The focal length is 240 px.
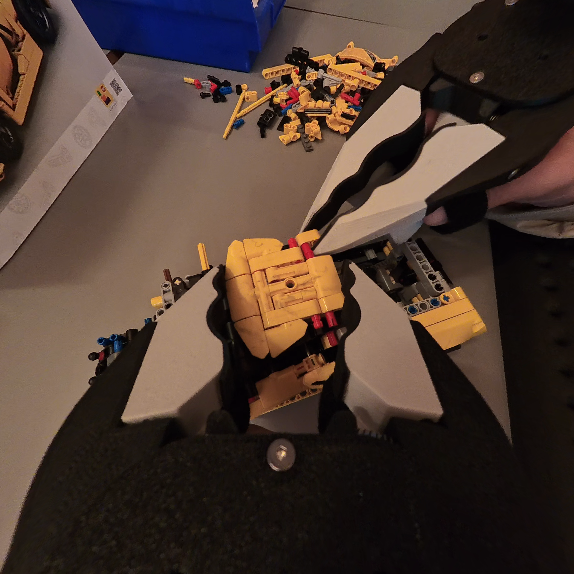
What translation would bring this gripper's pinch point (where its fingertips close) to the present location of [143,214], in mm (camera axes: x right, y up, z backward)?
(-138, 55, -78)

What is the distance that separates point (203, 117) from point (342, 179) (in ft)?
0.790

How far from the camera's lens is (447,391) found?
2.61 inches

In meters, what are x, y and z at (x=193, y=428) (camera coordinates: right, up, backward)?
(-0.025, -0.039, -0.065)

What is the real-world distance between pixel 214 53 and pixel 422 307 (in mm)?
391

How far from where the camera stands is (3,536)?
14.0 cm

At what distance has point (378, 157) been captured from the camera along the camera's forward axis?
14.1 cm

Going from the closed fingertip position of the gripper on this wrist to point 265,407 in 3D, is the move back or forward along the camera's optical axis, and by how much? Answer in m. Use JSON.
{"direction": "back", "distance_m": 0.023}

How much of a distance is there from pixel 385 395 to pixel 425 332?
33 millimetres

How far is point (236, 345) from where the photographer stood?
12.7 centimetres

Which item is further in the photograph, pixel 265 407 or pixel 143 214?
pixel 143 214

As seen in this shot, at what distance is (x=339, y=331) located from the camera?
13.2cm

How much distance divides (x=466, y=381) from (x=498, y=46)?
15.5 cm

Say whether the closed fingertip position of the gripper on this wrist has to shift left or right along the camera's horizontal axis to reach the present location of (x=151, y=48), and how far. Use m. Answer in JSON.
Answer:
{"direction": "left", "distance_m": 0.179}

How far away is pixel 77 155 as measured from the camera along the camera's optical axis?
247mm

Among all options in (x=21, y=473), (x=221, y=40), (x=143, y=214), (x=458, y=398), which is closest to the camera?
(x=458, y=398)

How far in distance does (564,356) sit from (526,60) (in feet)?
0.606

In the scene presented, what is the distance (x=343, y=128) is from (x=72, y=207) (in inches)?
11.43

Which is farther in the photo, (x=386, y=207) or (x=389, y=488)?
(x=386, y=207)

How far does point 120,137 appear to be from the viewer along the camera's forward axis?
0.269 m

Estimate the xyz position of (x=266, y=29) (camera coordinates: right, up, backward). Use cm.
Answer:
(-2.6, 32.6, -30.4)

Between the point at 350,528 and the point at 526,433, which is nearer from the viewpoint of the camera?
the point at 350,528

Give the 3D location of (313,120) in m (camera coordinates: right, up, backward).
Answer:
(0.031, 0.193, -0.279)

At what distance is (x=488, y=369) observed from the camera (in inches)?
7.28

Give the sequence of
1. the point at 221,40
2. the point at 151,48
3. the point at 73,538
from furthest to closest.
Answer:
the point at 151,48, the point at 221,40, the point at 73,538

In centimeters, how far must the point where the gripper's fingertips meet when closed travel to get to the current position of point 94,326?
16.2

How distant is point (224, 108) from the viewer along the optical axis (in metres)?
0.292
